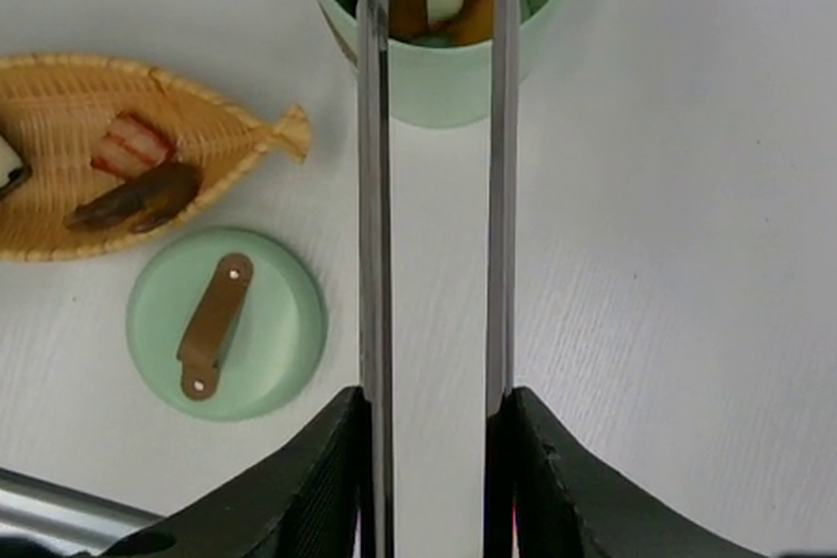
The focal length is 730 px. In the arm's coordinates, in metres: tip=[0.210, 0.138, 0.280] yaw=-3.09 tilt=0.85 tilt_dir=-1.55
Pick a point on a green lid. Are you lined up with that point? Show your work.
Green lid: pixel (272, 352)
Where the gripper would land if lowered vertically: (426, 319)
Offset right in the image ~ -0.083 m
Offset up in the image ~ -0.018 m
Image right, in the arm's axes = (cos(yaw), sin(yaw)) = (cos(-3.09), sin(-3.09)) = (-0.999, -0.052)
Image up, in the arm's axes = (-sin(yaw), cos(yaw)) = (0.052, -0.999)
Move = offset right * image right + offset up * image up = -0.083 * (-0.999, -0.052) + (-0.018) * (0.052, -0.999) = (0.082, 0.022) m
Target = tip + move = (0.210, 0.138) + (0.082, 0.022) = (0.292, 0.160) m
Distance to move = sqrt(0.082**2 + 0.022**2) = 0.085 m
Lined up (within 0.02 m)? 0.085 >= 0.02, so no
